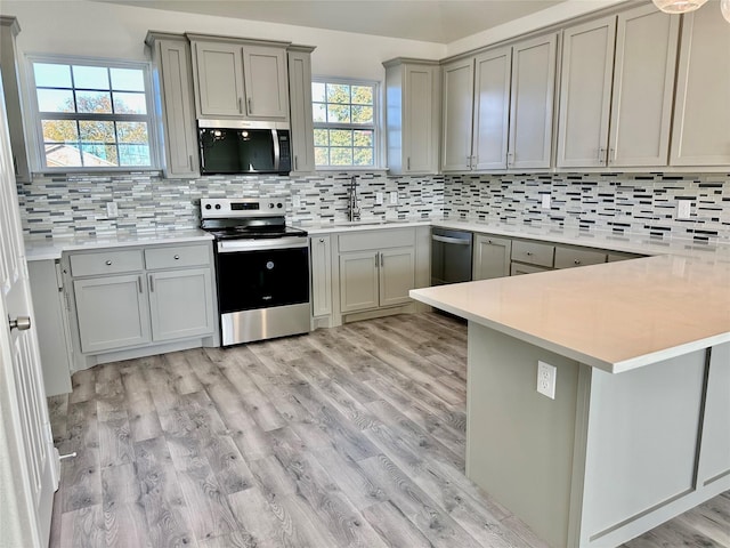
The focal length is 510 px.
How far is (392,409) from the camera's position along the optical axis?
9.46ft

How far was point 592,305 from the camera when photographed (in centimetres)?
180

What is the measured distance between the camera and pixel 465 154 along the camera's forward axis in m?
4.68

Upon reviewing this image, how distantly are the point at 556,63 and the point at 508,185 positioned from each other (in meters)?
1.18

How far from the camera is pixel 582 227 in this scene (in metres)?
4.06

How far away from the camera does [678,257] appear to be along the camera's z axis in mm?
2785

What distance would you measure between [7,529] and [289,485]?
111 centimetres

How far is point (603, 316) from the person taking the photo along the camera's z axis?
1.66 metres

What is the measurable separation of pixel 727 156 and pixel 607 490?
7.17 ft

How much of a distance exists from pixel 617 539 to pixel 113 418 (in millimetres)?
2518

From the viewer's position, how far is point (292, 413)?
284 cm

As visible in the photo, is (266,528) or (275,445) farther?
(275,445)

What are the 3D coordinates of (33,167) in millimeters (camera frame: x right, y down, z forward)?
(-2409, -775, 3676)

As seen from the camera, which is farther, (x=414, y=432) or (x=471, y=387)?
(x=414, y=432)

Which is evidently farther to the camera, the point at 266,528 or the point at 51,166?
the point at 51,166

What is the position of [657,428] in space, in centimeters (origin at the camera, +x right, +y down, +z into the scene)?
(103, 54, 177)

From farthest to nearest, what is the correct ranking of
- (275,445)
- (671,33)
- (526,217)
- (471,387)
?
(526,217)
(671,33)
(275,445)
(471,387)

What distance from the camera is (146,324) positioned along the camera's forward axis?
365 centimetres

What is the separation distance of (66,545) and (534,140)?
3841mm

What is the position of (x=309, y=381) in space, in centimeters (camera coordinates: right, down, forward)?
(-36, 70, 328)

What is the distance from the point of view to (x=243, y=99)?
3.95 meters

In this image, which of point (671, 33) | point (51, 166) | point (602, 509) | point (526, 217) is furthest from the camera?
point (526, 217)

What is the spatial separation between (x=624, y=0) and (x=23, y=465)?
13.1ft
